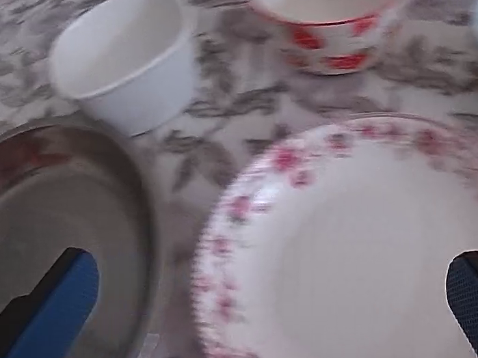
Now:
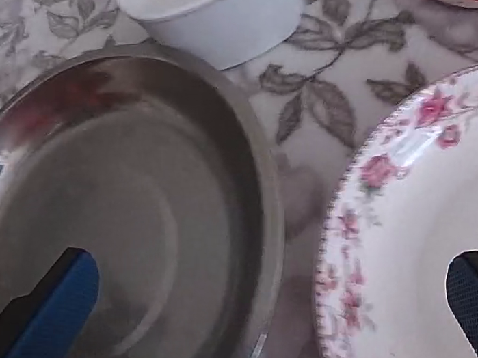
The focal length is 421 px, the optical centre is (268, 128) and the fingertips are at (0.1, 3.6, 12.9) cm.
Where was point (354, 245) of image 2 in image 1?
[226, 261]
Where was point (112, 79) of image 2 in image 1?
[51, 143]
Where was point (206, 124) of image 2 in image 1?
[122, 178]
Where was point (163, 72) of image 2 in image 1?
[89, 138]
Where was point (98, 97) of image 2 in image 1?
[41, 157]
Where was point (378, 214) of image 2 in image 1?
[246, 238]
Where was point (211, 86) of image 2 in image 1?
[122, 150]
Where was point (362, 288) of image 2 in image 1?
[233, 293]
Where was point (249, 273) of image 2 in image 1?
[148, 289]
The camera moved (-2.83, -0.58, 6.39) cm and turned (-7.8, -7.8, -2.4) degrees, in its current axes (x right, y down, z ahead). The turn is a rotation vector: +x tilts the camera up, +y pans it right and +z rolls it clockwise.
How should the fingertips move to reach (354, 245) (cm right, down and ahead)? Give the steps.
Match in image 1: (226, 261)
Lens distortion: too large to triangulate
Estimated depth ≈ 15.7 cm
Right of the camera ≈ 3.3 cm
Down from the camera ≈ 4.5 cm
From the fingertips = (right, down, depth) - fingertips = (3.3, 4.5, 15.7) - (0.1, 3.6, 12.9) = (3.2, 0.9, 2.8) cm
Between the fingers? no
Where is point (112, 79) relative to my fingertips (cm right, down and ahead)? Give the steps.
Match in image 1: (51, 143)
Lens distortion: too large to triangulate
Estimated depth ≈ 23.7 cm
Right of the camera ≈ -9.3 cm
Down from the camera ≈ -2.9 cm
From the fingertips = (right, down, depth) - fingertips = (-9.3, -2.9, 23.7) - (0.1, 3.6, 12.9) = (-9.4, -6.5, 10.8) cm
Between the fingers? no
